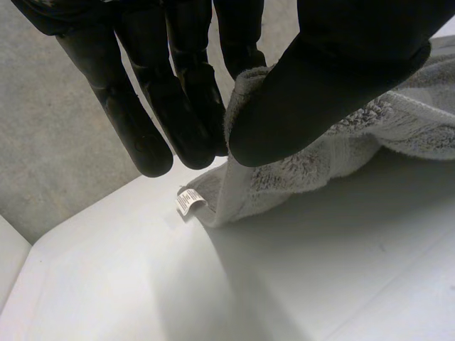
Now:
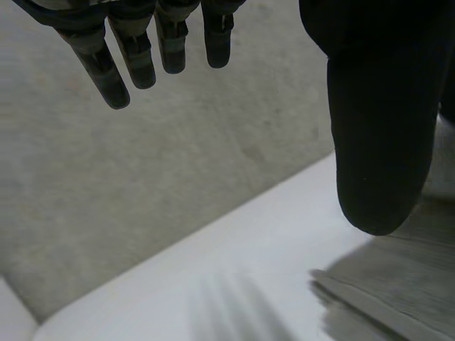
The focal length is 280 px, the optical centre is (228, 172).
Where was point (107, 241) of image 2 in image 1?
[94, 160]
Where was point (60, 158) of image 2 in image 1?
[32, 67]
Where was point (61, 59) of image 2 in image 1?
out of view
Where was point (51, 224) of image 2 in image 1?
[30, 142]
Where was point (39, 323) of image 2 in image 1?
[30, 243]
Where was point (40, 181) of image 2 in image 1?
[11, 93]
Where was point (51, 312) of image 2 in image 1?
[41, 233]
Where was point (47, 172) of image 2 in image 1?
[19, 83]
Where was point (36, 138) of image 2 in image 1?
out of view
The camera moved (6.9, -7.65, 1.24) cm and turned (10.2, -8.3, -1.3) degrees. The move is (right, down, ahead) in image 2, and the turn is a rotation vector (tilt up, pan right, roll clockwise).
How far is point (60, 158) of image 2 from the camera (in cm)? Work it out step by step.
Same point in image 1: (32, 67)
Lens distortion: small
Without the rotation = (32, 67) rotated by (-10.2, 8.3, 1.3) degrees = (96, 124)
Disparity in x = 96 - 60 = 36 px
Pixels from centre = 96 - 228 = -132 px
Depth = (focal length * move right - pixels from centre * move ahead) / disparity = (280 * 6.9 - (-132) * 1.24) / 36 = (1932 - (-163.68)) / 36 = 2095.68 / 36 = 58.2 cm
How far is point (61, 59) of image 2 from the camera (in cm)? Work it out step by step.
Same point in image 1: out of view, so can't triangulate
Depth by eye ≈ 56.5 cm
